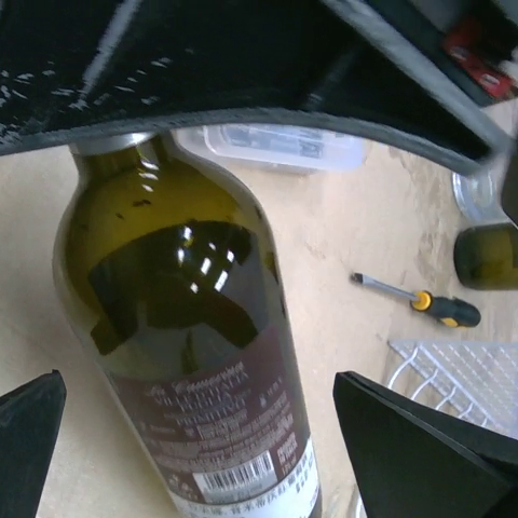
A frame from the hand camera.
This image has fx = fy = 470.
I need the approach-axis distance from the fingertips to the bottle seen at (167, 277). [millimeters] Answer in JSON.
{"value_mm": 6}

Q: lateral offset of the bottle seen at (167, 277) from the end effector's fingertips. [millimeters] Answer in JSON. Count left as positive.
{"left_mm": 8}

